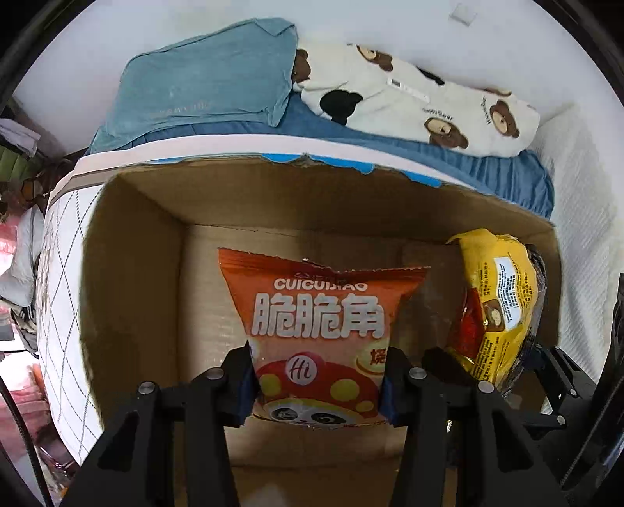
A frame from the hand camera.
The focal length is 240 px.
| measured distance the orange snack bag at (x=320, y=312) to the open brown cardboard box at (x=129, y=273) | 116 mm |
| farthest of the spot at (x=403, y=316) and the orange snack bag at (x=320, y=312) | the spot at (x=403, y=316) |
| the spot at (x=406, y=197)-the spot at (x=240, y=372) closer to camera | the spot at (x=240, y=372) |
